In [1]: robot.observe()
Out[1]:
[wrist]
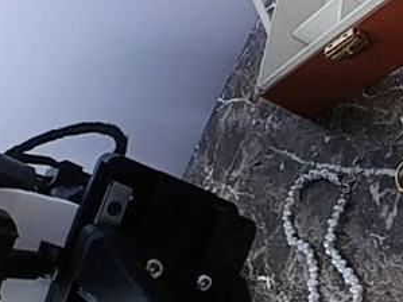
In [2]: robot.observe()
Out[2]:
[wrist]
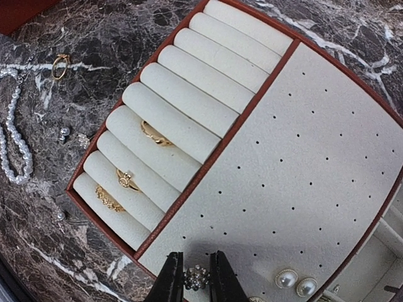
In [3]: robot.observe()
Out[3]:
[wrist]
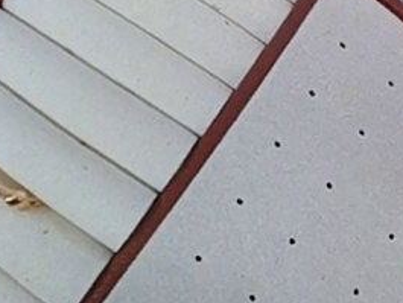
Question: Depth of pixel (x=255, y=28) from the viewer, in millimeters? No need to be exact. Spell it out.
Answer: one hundred seventeen millimetres

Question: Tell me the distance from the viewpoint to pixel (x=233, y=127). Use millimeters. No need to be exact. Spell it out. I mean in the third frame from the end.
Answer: six hundred twenty-nine millimetres

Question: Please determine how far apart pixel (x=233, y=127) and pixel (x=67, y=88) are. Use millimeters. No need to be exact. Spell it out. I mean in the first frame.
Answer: two hundred ninety-nine millimetres

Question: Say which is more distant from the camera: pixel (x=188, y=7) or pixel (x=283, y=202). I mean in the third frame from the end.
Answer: pixel (x=188, y=7)

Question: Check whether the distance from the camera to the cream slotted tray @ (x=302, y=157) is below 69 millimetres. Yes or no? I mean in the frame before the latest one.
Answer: no

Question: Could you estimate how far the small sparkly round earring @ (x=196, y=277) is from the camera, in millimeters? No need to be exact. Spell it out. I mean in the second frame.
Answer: seventy-eight millimetres

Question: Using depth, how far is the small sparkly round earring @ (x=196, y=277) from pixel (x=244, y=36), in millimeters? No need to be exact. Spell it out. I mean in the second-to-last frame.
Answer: one hundred nineteen millimetres

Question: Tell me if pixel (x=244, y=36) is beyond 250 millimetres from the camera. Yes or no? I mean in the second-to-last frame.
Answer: no

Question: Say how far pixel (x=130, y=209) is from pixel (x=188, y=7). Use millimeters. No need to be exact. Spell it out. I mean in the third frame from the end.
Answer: six hundred twenty-eight millimetres

